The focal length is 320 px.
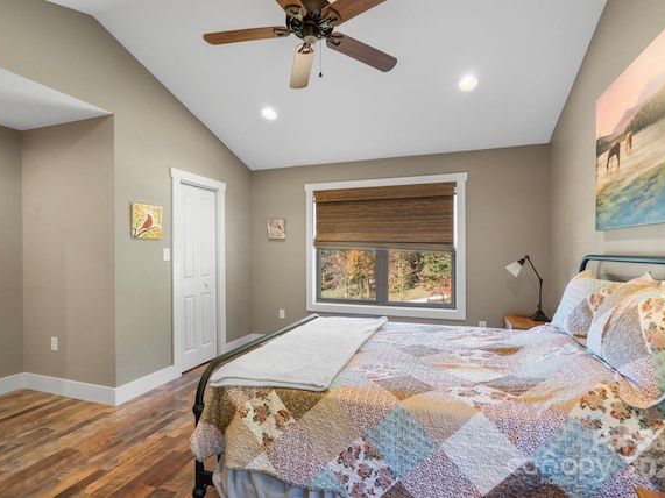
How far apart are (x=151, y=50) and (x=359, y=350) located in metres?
3.10

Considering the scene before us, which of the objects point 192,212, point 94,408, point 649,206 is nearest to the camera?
point 649,206

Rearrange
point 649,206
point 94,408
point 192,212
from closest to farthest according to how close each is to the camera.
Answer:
1. point 649,206
2. point 94,408
3. point 192,212

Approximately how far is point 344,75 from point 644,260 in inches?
99.2

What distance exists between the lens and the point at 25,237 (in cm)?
316

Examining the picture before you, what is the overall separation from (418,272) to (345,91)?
87.2 inches

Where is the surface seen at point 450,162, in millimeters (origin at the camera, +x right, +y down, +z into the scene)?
(1364, -1003, 3693)

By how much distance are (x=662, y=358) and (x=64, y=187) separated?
412 cm

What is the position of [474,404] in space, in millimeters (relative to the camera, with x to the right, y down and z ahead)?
(544, 593, 1218)

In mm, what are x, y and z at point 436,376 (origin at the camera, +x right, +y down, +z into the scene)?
(485, 594, 1493)

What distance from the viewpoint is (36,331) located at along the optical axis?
3132mm

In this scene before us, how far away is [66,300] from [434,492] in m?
3.33

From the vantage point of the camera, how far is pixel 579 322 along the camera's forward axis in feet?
5.66

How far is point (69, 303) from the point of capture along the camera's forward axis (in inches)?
117

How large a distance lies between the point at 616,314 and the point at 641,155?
909 mm

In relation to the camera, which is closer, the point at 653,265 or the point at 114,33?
the point at 653,265

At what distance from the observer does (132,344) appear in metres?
2.92

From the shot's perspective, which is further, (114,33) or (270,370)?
(114,33)

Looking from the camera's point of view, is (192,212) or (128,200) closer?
(128,200)

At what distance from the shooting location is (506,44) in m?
2.43

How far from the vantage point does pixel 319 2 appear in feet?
5.34

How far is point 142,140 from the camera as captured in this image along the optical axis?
3033mm

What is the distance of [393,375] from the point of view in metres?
1.53
